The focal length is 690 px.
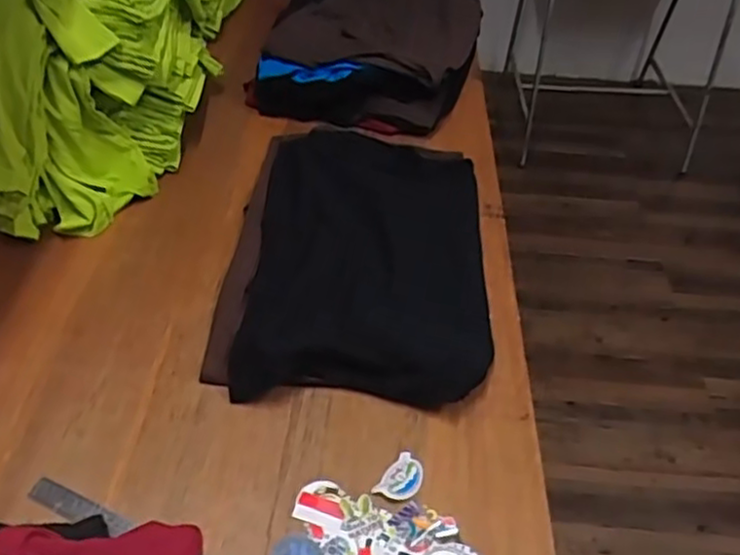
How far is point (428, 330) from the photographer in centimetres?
93.7

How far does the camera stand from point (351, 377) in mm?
859

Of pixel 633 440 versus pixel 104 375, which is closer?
pixel 104 375

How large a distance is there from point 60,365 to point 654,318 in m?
1.813

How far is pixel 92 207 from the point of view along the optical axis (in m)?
1.030

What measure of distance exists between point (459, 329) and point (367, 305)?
13.0 cm

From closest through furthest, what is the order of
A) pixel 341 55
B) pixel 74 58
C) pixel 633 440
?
1. pixel 74 58
2. pixel 341 55
3. pixel 633 440

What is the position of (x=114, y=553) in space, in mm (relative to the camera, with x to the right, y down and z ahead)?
(-248, 268, 666)

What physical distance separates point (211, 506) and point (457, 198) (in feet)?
2.112

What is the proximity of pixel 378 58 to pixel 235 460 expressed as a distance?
2.470 feet

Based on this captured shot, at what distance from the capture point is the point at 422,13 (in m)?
1.506

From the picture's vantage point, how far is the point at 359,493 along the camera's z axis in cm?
79.5

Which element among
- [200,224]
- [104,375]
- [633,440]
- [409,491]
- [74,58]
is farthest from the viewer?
[633,440]

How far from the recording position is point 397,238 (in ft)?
3.520

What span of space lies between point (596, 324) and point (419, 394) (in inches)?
54.10

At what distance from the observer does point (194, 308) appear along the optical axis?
3.095 feet

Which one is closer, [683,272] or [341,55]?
[341,55]

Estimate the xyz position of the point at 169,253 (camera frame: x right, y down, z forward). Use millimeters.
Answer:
(-298, -36, 1023)

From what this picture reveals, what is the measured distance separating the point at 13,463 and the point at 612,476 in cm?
142.6

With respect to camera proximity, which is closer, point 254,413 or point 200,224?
point 254,413

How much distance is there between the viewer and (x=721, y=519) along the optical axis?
66.59 inches

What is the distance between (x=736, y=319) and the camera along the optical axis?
2.179 metres

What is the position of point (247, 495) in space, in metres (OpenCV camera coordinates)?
(-0.138, 0.246, 0.777)
